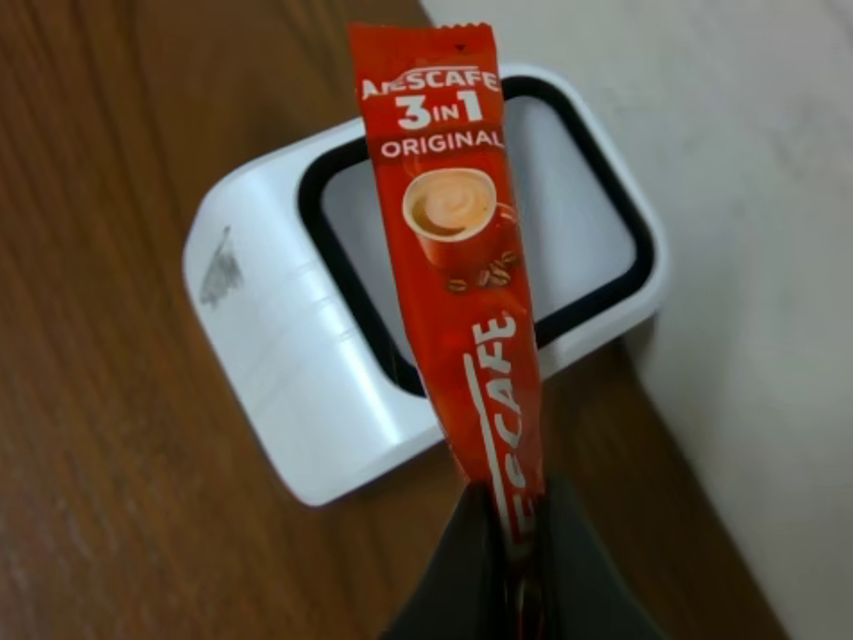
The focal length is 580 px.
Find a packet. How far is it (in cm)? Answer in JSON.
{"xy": [429, 88], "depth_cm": 11.4}
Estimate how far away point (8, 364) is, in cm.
16.2
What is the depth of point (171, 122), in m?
0.209
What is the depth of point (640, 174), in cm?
22.1
